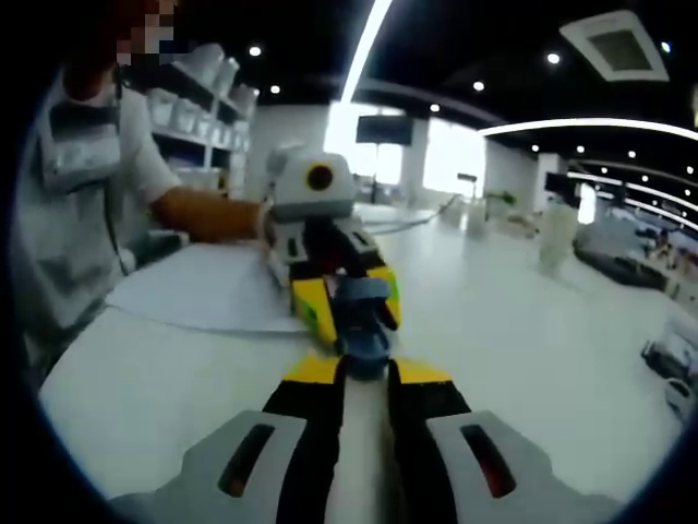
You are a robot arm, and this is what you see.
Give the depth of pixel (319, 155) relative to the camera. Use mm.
190 millimetres.
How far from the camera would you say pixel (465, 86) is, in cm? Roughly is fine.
308 centimetres.
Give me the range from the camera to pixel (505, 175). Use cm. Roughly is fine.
470 centimetres.
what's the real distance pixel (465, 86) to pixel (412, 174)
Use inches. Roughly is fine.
85 inches.
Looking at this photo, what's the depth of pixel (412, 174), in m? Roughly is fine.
4.53 metres.
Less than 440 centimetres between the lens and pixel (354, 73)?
Yep.
